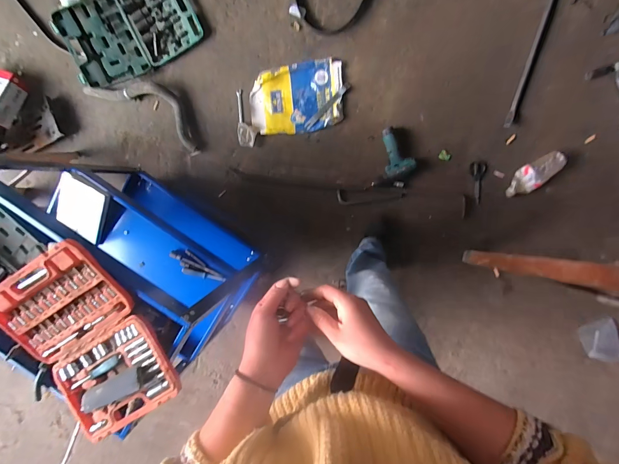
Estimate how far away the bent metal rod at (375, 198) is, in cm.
125.4
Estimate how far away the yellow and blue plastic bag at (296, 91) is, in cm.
121.9
